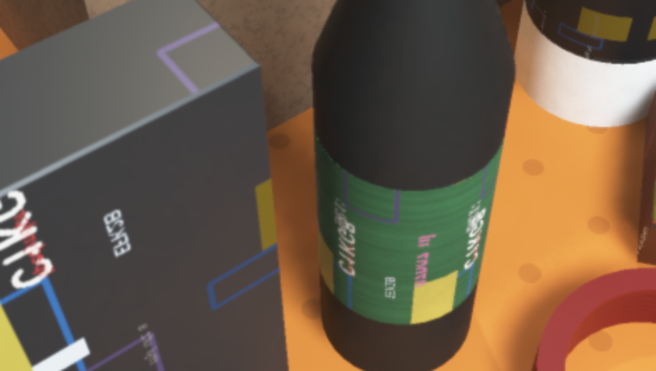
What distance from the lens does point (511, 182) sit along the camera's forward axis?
453mm

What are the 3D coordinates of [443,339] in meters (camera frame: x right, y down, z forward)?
(0.042, 0.057, 0.380)

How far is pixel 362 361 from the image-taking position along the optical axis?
1.282ft

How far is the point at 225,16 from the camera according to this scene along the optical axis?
408 mm

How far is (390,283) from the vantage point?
343 millimetres

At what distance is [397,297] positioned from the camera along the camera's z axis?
0.349m

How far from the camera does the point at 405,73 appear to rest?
276mm

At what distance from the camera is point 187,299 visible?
288 millimetres

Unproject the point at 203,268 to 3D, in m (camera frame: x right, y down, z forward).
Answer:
(-0.034, 0.023, 0.283)

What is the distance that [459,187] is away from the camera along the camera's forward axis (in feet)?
1.009

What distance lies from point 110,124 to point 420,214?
0.114m

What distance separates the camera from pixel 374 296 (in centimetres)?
35.2

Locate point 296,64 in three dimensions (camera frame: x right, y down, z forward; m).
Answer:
(-0.014, -0.053, 0.455)
